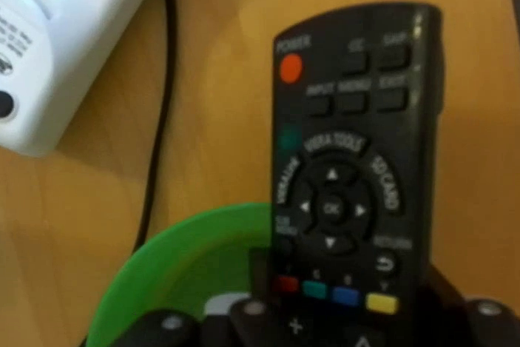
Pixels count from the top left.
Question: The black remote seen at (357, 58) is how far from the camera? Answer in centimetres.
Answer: 13.7 centimetres

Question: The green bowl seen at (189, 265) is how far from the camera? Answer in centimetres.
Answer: 22.1 centimetres

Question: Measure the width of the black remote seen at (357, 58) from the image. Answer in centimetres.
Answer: 4.4 centimetres

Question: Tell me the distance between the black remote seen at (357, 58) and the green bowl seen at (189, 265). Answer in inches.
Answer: 4.5 inches

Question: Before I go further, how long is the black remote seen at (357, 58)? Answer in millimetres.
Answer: 77 millimetres

